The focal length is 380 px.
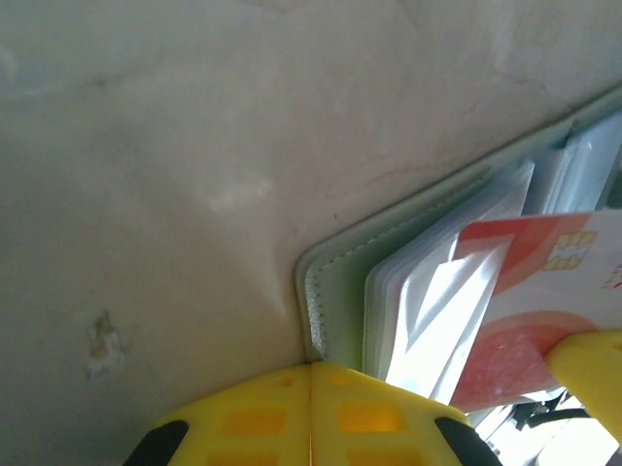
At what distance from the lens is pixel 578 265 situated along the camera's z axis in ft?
0.285

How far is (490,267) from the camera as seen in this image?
85mm

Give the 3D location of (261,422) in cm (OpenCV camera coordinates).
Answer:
(-0.8, 3.3, 6.7)

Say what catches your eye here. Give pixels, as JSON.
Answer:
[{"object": "clear pockets", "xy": [438, 292]}]

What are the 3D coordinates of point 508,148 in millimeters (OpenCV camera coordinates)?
(56, -24, 104)

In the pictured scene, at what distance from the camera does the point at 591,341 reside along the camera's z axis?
0.104 meters

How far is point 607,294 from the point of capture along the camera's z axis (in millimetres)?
96

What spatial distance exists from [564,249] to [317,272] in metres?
0.055

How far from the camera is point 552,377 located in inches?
4.78

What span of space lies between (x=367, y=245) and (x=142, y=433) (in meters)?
0.057

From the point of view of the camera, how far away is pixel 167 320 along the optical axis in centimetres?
6.1

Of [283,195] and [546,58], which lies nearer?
[283,195]

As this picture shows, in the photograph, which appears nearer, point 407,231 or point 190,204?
point 190,204

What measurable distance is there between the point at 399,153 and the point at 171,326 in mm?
54

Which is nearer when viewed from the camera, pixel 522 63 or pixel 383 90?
pixel 383 90

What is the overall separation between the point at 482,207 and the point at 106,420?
0.308 ft

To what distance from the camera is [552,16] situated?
0.296ft

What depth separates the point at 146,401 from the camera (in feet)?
0.215
